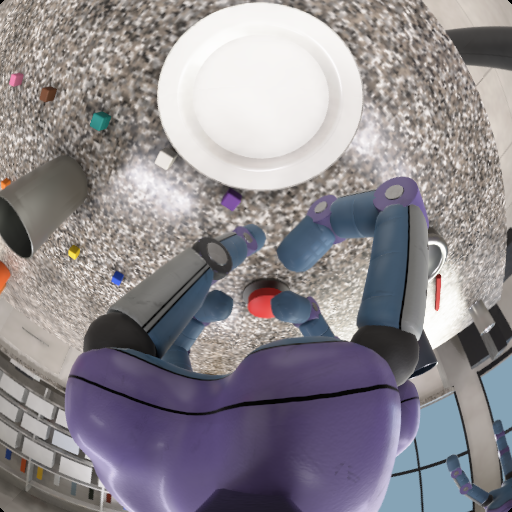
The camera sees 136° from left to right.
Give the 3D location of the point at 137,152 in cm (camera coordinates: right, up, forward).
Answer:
(-12.5, 10.9, 18.6)

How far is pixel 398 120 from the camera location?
15.8 cm

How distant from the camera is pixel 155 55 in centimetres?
12.2

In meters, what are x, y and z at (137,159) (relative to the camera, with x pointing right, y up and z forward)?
(-0.126, 0.103, 0.191)

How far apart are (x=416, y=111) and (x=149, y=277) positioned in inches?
10.72

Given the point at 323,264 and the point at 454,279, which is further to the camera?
the point at 454,279

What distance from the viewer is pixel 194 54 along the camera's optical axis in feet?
0.39

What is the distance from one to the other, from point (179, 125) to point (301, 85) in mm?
113

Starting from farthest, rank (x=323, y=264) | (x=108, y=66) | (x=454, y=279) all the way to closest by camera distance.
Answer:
1. (x=454, y=279)
2. (x=323, y=264)
3. (x=108, y=66)

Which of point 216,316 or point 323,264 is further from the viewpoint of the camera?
point 323,264

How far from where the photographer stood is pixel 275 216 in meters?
0.24

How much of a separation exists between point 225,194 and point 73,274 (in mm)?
347

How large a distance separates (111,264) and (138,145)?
200mm

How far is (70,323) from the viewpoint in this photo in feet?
1.48

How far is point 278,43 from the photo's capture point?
119 mm

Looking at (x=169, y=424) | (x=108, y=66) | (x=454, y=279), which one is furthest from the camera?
(x=454, y=279)

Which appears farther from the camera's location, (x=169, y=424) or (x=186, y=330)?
(x=186, y=330)

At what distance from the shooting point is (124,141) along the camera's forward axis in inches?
6.94

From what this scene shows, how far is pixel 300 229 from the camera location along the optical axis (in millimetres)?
109

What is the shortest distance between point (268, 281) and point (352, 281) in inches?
5.16

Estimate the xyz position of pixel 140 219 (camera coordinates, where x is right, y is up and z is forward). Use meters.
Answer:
(-0.143, 0.045, 0.240)

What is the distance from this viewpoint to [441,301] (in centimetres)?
36.1

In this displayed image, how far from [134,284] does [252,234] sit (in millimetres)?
271
